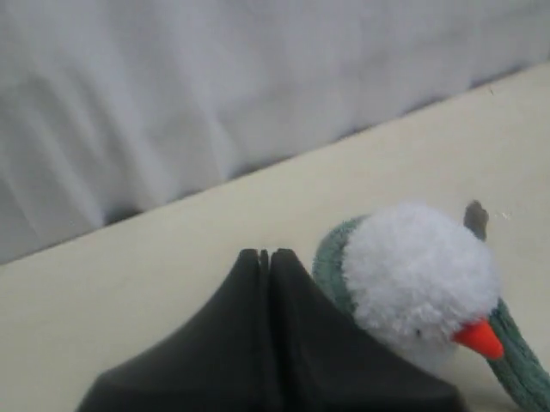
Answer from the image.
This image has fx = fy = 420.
* **the point at 229,254 farther than the point at 45,21 by:** 5.1 inches
* **the point at 237,207 farther than the point at 536,279 by:** 7.6 inches
* **the point at 221,196 farther than the point at 167,354 by:** 24.3 inches
* **straight-line distance the point at 45,21 to the point at 229,254:** 13.3 inches
